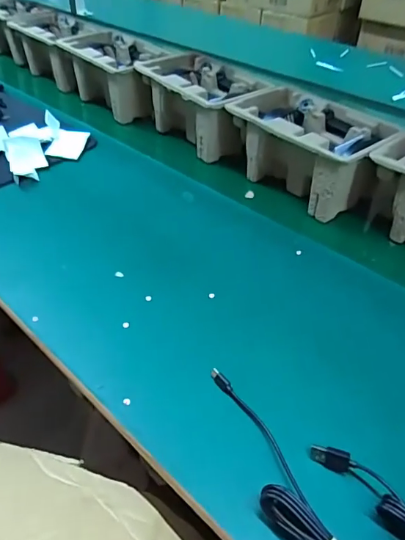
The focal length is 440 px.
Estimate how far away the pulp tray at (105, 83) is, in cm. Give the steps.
Edges: (65, 51), (165, 51)
Physical span ≈ 20.5 cm
Span in the image = 165 - 65 = 100 px
Depth = focal length × physical span / span in the image = 440 × 20.5 / 100 = 90.2 cm
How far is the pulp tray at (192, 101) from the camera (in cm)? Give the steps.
Edges: (135, 63), (240, 150)
Physical span ≈ 24.8 cm
Span in the image = √((240 - 135)² + (150 - 63)²) = 136 px
Depth = focal length × physical span / span in the image = 440 × 24.8 / 136 = 80.2 cm
